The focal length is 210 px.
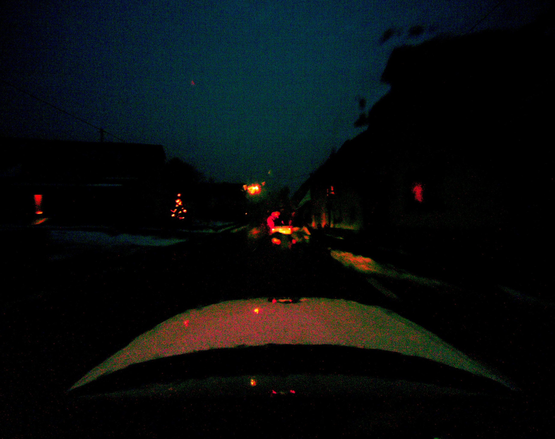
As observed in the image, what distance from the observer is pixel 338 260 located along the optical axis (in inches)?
286

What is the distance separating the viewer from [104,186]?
60.8ft

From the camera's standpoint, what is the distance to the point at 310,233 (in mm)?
18431

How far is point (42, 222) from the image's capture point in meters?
18.5

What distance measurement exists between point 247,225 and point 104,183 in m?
18.7

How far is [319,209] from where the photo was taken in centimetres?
2531

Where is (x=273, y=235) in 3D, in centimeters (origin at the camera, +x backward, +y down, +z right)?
(-1567, 127, -61)

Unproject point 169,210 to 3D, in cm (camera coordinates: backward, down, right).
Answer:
(-2969, -109, -1603)

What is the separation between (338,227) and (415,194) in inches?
326

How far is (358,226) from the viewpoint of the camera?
47.8ft

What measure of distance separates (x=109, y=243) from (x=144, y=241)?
5.45ft

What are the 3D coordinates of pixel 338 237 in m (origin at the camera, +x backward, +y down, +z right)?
(-14.52, 1.30, 4.00)

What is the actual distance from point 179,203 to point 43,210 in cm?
1148

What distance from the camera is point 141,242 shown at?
12338 mm

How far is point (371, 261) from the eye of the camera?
20.5 ft

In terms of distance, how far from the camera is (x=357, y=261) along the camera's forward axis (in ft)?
21.1
